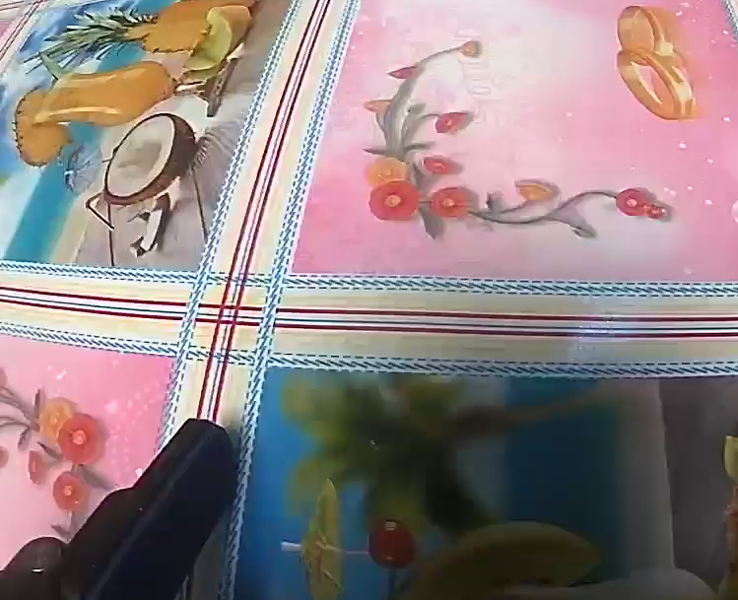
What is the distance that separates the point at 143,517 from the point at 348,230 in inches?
3.20

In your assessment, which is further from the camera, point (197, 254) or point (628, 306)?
point (197, 254)

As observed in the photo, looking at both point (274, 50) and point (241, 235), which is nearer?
point (241, 235)

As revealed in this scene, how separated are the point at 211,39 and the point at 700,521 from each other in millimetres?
195

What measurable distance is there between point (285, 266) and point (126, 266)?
0.146 ft

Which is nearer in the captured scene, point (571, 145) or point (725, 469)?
point (725, 469)

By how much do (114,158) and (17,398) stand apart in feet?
0.246

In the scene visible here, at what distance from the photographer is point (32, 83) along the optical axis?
19.8 cm

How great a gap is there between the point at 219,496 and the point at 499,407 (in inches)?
2.23

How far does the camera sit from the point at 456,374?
4.74 inches

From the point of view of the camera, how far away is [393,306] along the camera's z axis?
13.0 cm

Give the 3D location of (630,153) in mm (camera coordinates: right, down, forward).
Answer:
(64, -37, 139)

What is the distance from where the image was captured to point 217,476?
109 mm

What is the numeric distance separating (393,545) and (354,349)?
1.62 inches

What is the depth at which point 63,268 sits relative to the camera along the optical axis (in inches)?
5.98

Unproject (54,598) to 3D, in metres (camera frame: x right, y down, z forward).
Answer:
(-0.044, 0.040, 0.067)

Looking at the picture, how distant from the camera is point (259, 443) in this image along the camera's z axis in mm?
121

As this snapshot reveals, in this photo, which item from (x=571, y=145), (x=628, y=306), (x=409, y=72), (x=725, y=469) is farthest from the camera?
(x=409, y=72)

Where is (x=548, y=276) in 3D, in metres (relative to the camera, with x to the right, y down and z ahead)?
(0.038, -0.005, 0.127)

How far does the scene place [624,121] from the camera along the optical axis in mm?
144

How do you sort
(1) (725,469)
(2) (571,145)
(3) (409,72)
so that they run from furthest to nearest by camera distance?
(3) (409,72), (2) (571,145), (1) (725,469)

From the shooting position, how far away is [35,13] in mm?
224

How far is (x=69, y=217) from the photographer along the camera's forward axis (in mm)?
160
